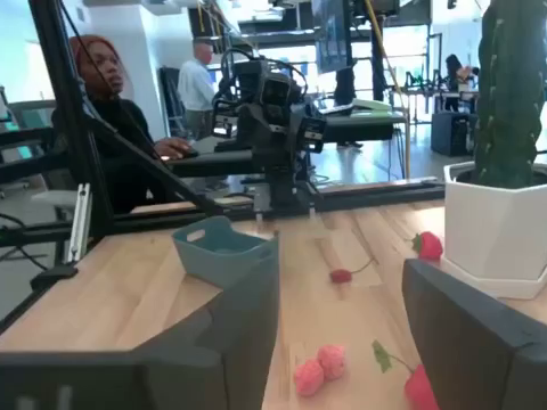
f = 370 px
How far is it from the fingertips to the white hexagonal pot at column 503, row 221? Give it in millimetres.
344 millimeters
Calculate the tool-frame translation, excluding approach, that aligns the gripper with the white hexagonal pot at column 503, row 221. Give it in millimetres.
right by 193 millimeters and down by 97 millimeters
